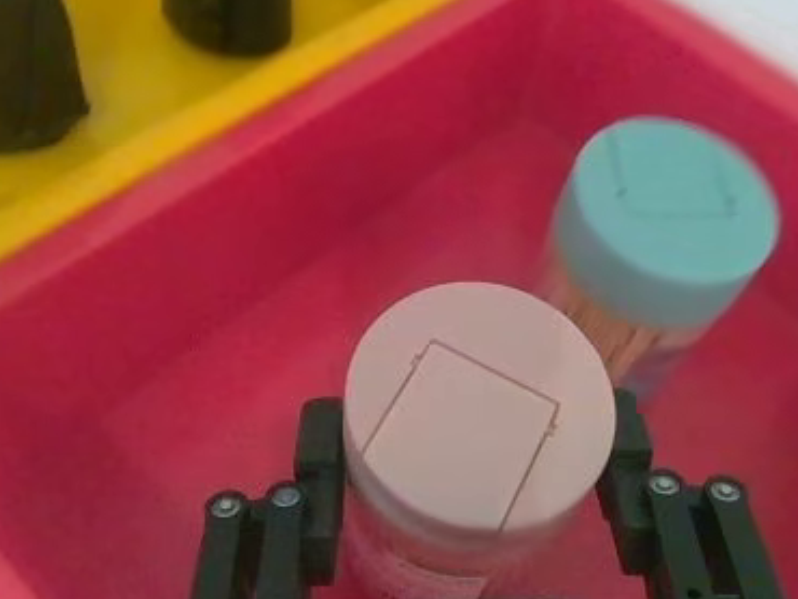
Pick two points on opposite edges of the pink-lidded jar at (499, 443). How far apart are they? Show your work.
Actual span ≈ 4.3 cm
Opposite edges: (346, 443), (611, 443)
Span in pixels = 611 - 346 = 265 px
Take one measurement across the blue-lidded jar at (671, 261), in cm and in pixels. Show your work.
Actual span ≈ 4.8 cm
Opposite edges: (571, 170), (726, 311)
Span in pixels = sqrt((726 - 571)^2 + (311 - 170)^2) = 210 px
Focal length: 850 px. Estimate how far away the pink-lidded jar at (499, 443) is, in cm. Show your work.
Distance = focal length * actual span / span in pixels = 850 * 4.3 / 265 = 13.8 cm
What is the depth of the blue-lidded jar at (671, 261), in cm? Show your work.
Distance = focal length * actual span / span in pixels = 850 * 4.8 / 210 = 19.4 cm
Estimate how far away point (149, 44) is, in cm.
30.8
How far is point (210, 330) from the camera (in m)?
0.239
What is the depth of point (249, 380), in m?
0.238
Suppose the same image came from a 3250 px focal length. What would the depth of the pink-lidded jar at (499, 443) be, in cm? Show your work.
Distance = focal length * actual span / span in pixels = 3250 * 4.3 / 265 = 52.7 cm
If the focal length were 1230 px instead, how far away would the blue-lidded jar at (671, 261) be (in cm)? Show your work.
Distance = focal length * actual span / span in pixels = 1230 * 4.8 / 210 = 28.1 cm
